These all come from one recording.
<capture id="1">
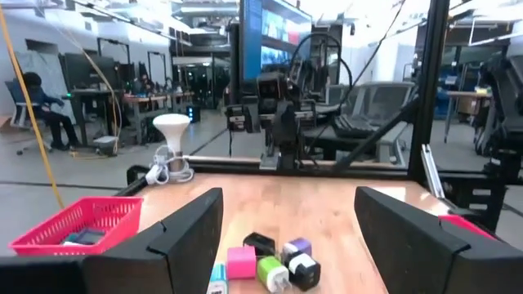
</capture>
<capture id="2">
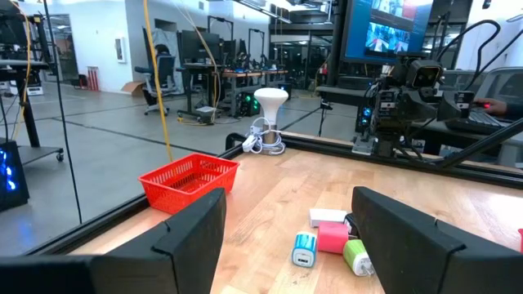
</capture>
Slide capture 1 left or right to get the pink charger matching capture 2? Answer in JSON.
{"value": "right"}
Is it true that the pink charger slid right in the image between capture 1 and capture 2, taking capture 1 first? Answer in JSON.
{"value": "yes"}
